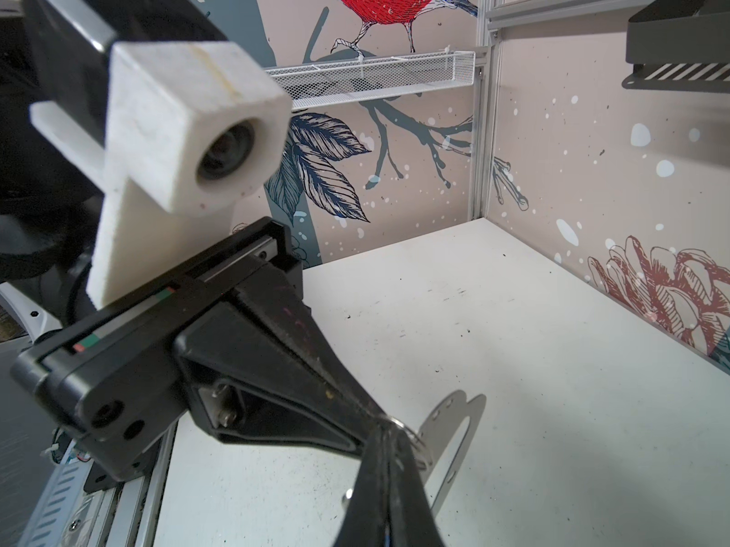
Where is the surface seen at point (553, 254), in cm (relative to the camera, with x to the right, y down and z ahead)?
(42.2, -3.9, 65.6)

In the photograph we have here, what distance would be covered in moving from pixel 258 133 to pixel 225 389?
0.090 metres

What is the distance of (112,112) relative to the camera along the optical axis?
0.218 ft

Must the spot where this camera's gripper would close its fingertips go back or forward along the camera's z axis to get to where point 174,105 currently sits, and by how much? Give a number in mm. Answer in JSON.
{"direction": "back", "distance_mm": 34}

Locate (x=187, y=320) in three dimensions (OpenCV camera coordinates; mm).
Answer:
(-58, 14, 107)

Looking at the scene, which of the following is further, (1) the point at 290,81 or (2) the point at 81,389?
(1) the point at 290,81

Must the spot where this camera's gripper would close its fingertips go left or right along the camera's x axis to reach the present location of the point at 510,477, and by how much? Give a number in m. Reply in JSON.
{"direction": "right", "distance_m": 0.153}

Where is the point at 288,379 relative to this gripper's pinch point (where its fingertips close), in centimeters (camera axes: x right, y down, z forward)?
(-3.2, -1.5, 1.3)

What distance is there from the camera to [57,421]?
0.099m

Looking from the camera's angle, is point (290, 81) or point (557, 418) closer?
point (557, 418)

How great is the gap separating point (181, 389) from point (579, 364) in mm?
485

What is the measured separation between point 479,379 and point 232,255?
39.0 cm

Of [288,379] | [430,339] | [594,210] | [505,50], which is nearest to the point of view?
[288,379]

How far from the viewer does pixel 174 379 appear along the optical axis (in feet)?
0.370

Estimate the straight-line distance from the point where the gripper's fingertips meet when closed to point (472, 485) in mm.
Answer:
307

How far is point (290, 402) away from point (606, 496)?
0.372 meters

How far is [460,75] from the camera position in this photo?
619 millimetres

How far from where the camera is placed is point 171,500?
0.372 metres

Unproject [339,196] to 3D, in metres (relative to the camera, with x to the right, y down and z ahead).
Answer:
(-0.058, -0.173, 0.747)

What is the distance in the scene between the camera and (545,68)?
0.559 meters

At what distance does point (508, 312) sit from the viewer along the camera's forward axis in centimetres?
52.2

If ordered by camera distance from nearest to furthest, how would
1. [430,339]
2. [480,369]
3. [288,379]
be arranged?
[288,379] → [480,369] → [430,339]

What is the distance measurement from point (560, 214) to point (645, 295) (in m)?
0.208

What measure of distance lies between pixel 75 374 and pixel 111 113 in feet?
0.220

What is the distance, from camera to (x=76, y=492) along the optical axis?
0.396 m

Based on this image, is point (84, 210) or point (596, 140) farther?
point (596, 140)

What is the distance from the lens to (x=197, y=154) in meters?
0.068
